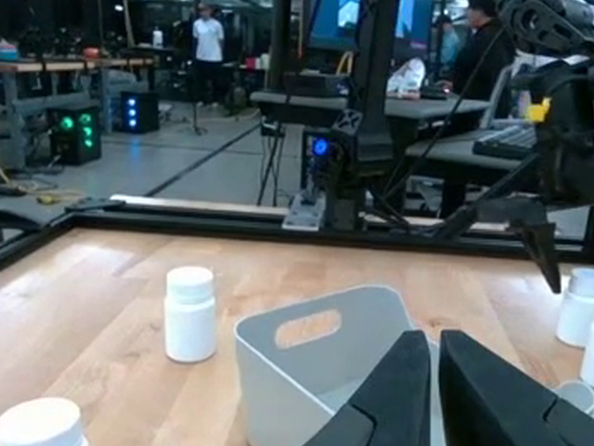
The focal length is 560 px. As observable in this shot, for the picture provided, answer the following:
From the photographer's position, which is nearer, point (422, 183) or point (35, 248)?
point (35, 248)

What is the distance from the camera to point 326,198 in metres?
0.786

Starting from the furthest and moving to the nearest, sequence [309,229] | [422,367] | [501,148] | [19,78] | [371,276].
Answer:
[19,78] → [501,148] → [309,229] → [371,276] → [422,367]

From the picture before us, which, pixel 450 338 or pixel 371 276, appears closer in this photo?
pixel 450 338

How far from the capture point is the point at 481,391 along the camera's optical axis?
2.93 inches

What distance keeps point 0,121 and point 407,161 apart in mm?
3569

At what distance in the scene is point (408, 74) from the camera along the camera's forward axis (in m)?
1.501

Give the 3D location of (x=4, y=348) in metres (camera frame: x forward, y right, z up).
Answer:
(0.495, -0.239, -0.105)

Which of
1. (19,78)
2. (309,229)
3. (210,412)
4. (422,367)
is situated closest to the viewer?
(422,367)

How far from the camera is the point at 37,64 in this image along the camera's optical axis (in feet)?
12.430

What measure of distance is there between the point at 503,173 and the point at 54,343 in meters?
0.918

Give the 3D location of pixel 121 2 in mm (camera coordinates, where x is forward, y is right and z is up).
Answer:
(4402, -1265, 1618)

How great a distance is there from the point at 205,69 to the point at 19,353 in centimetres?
434.7

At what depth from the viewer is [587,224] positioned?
0.807m

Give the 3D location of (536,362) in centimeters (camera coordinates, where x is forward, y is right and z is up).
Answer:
(48.0, 21.9, -12.8)

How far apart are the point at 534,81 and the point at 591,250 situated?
1.273 feet

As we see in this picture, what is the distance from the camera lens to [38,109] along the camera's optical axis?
3.885 metres

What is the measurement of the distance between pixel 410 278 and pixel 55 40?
395.6cm

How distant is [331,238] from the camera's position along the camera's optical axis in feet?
2.589

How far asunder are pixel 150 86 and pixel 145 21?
0.475 m

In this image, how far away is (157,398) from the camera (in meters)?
0.426

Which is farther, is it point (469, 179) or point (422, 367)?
point (469, 179)

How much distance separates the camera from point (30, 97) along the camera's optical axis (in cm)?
402.3
